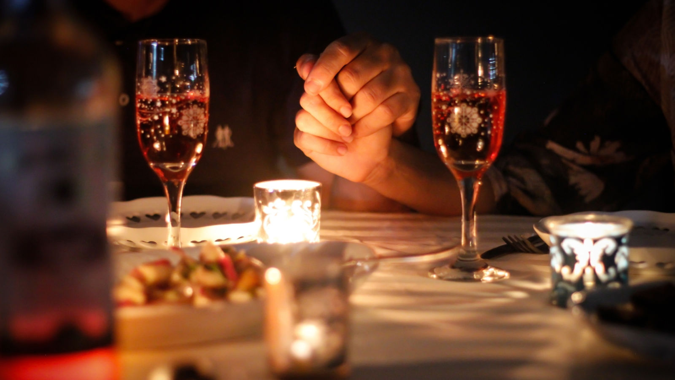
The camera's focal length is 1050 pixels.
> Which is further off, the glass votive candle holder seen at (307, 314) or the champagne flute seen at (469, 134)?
the champagne flute
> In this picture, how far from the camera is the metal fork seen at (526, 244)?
899 mm
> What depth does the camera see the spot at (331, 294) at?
593 mm
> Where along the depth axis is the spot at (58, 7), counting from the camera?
540 mm
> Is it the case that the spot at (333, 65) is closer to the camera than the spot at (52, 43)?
no
